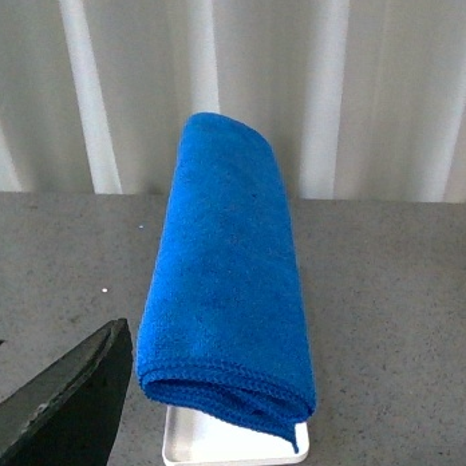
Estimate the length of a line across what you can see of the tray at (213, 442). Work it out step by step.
Real size ≈ 10.8 cm
Edges: (163, 437), (307, 453)
Size in pixels = √((307 − 163)² + (453 − 437)²) = 145 px
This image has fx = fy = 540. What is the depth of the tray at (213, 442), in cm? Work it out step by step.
Distance from the camera = focal length × real size ÷ size in pixels = 540 × 10.8 ÷ 145 = 40.2 cm
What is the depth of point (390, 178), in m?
0.758
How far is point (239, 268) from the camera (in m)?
0.346
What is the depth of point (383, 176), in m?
0.753
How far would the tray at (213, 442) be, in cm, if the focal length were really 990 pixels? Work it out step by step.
Distance from the camera = focal length × real size ÷ size in pixels = 990 × 10.8 ÷ 145 = 73.7 cm
